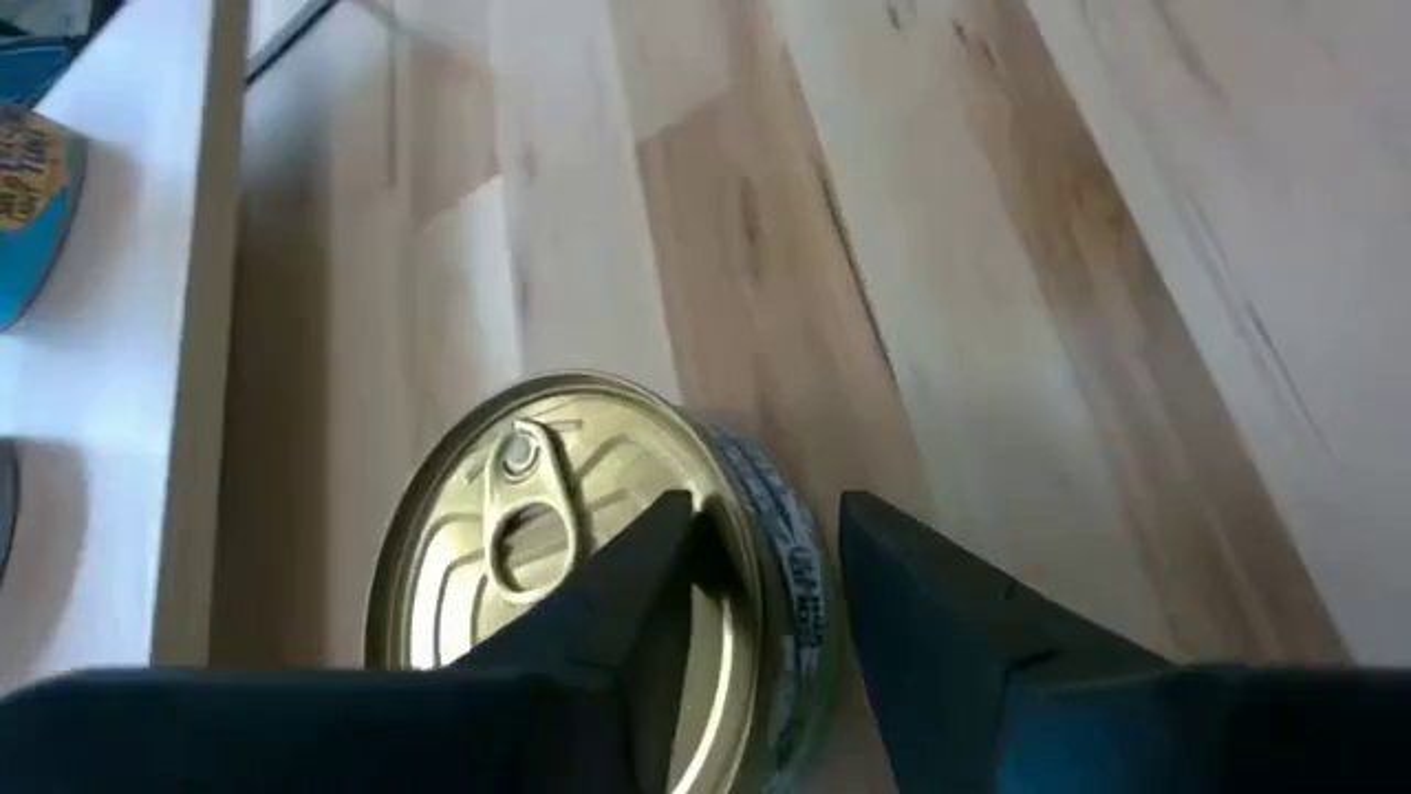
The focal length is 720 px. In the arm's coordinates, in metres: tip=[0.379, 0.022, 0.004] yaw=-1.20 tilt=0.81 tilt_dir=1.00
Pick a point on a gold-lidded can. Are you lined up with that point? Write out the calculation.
Gold-lidded can: at (561, 459)
Spot straight below the gripper: (776, 528)
Gap right in the picture ≈ -0.029 m
Gap up in the picture ≈ 0.011 m
Picture right, in the arm's axes = (cos(yaw), sin(yaw)) = (cos(-1.20), sin(-1.20)) = (0.362, -0.932)
Picture up, in the arm's axes = (-sin(yaw), cos(yaw)) = (0.932, 0.362)
Move = gap right × picture right + gap up × picture up = -0.029 × (0.362, -0.932) + 0.011 × (0.932, 0.362) = (0.000, 0.031) m
New position = tip + move = (0.379, 0.022) + (0.000, 0.031) = (0.379, 0.053) m
Length of the move = √(0.000² + 0.031²) = 0.031 m
Lined up (within 0.02 m)? 0.031 ≥ 0.02, so no
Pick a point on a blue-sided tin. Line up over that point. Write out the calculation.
Blue-sided tin: at (40, 151)
Spot straight below the gripper: (776, 528)
Gap right in the picture ≈ -0.238 m
Gap up in the picture ≈ 0.129 m
Picture right, in the arm's axes = (cos(yaw), sin(yaw)) = (cos(-1.20), sin(-1.20)) = (0.362, -0.932)
Picture up, in the arm's axes = (-sin(yaw), cos(yaw)) = (0.932, 0.362)
Move = gap right × picture right + gap up × picture up = -0.238 × (0.362, -0.932) + 0.129 × (0.932, 0.362) = (0.034, 0.269) m
New position = tip + move = (0.379, 0.022) + (0.034, 0.269) = (0.413, 0.291) m
Length of the move = √(0.034² + 0.269²) = 0.271 m
Already lined up (within 0.02 m)? 0.271 ≥ 0.02, so no
